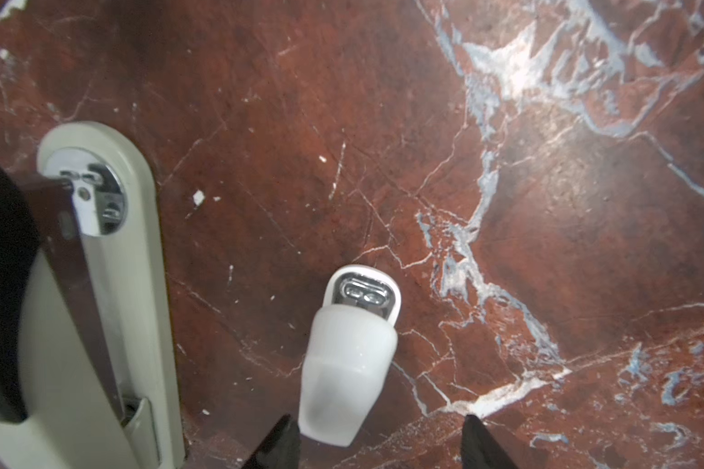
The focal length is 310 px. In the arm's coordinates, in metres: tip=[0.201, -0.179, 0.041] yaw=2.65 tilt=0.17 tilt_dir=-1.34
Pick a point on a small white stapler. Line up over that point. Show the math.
Small white stapler: pixel (349, 363)
Going straight down, the gripper lands at: (387, 354)
Offset right in the picture ≈ -0.007 m
Offset up in the picture ≈ 0.024 m (as if seen from straight overhead; perspective puts the point's pixel below the landing spot)
Picture right, in the arm's axes = (cos(yaw), sin(yaw)) = (cos(2.65), sin(2.65)) = (-0.882, 0.472)
Picture up, in the arm's axes = (-sin(yaw), cos(yaw)) = (-0.472, -0.882)
Move = offset right × picture right + offset up × picture up = -0.007 × (-0.882, 0.472) + 0.024 × (-0.472, -0.882) = (-0.005, -0.024) m
New position = tip + move = (0.201, -0.179) + (-0.005, -0.024) = (0.196, -0.203) m
Distance to move = √((-0.005)² + (-0.024)²) = 0.025 m
Already lined up (within 0.02 m)? 0.025 ≥ 0.02, so no
